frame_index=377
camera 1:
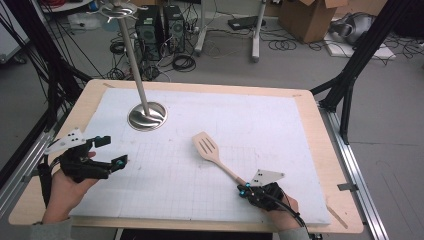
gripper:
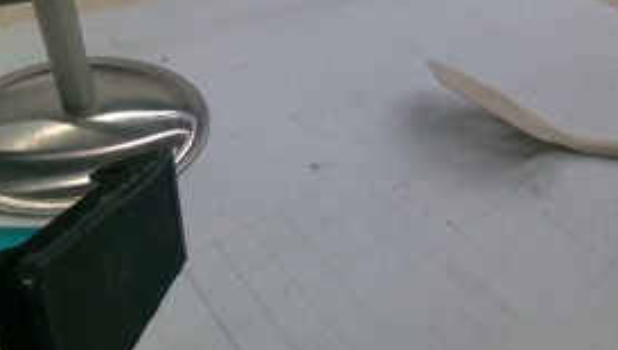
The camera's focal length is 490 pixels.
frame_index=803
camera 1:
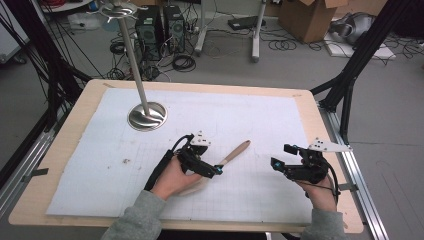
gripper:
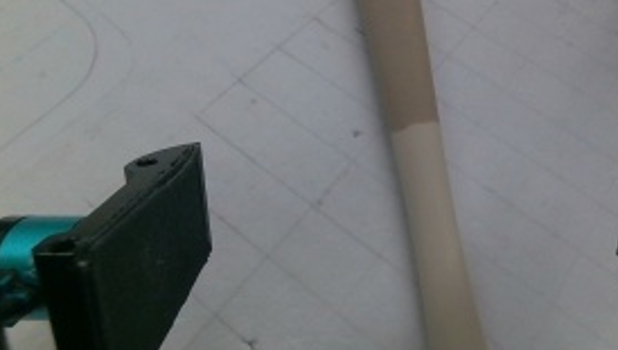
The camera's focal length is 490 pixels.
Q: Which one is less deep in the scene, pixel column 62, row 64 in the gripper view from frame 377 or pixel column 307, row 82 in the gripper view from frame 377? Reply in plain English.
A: Should be pixel column 62, row 64 in the gripper view from frame 377.
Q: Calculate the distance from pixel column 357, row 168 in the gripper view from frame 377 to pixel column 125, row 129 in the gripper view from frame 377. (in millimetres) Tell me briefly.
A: Approximately 143 millimeters.
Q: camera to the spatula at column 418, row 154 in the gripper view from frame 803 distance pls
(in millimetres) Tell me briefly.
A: Roughly 153 millimeters.
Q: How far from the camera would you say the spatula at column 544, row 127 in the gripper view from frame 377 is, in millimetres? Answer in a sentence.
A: Its depth is about 357 millimeters.
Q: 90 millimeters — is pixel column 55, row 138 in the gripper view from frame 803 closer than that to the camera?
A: nope
